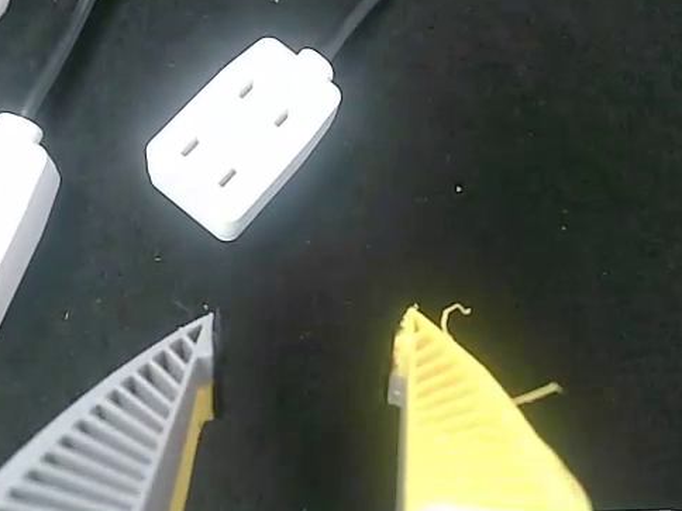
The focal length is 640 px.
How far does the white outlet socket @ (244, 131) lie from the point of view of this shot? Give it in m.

About 0.158 m.

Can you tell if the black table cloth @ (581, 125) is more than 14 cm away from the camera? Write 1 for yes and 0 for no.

1

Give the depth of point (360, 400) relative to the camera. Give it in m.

About 0.166 m.

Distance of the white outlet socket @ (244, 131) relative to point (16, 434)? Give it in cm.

9.2 cm or so.

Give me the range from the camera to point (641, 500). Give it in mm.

171 mm.

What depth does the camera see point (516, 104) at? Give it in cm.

Roughly 19.9 cm from the viewpoint.

